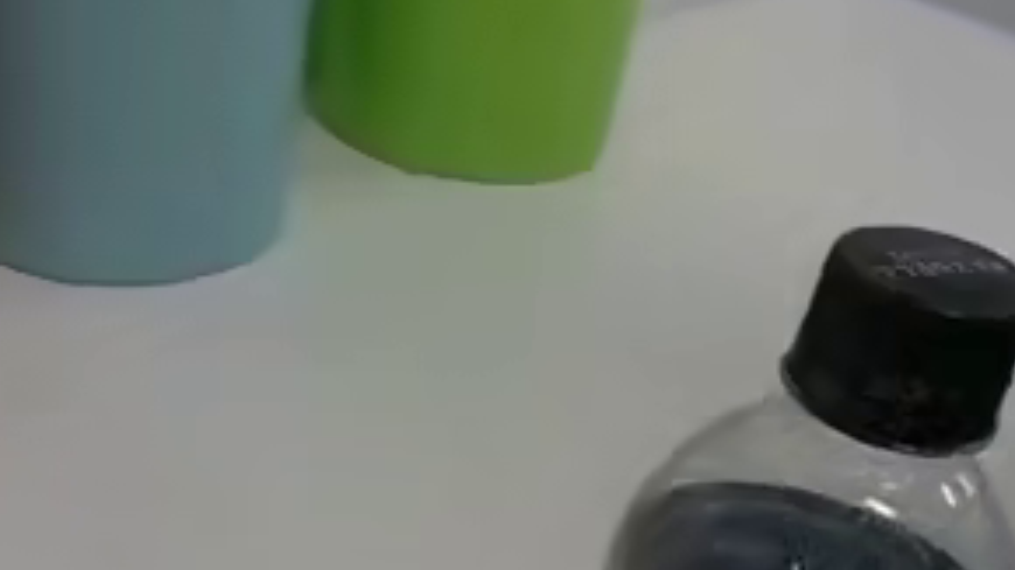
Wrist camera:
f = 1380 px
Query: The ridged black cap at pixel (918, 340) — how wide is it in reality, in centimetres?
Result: 2.9 cm, roughly.
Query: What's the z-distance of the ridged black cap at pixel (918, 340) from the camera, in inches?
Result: Roughly 7.4 in.
